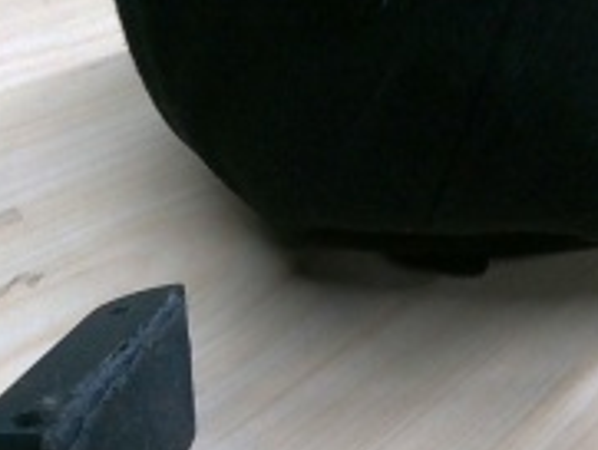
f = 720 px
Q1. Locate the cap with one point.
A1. (520, 51)

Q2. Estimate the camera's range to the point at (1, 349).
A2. I'd estimate 192 mm.

